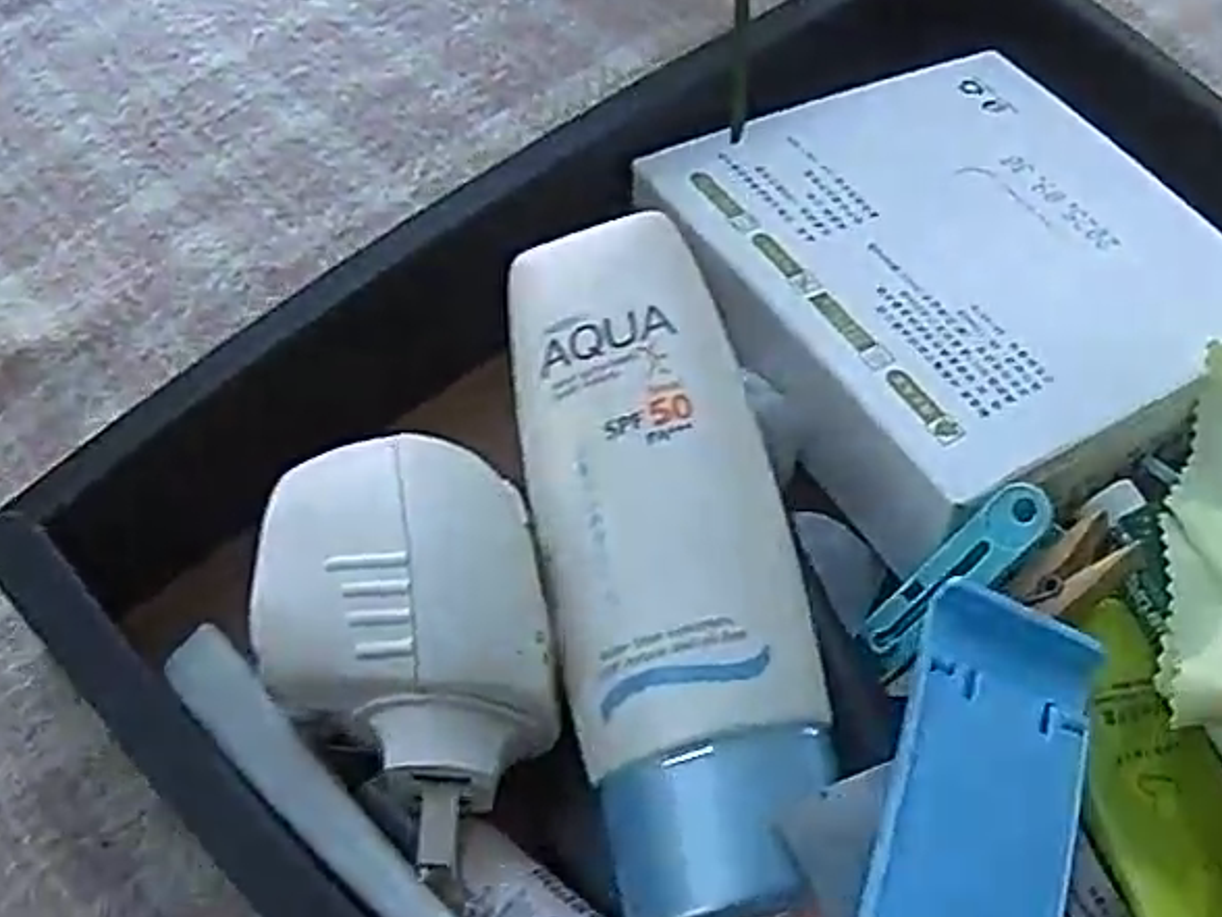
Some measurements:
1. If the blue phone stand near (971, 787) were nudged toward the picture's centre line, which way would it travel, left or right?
Left
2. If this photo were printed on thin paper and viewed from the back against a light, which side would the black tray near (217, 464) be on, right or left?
Right
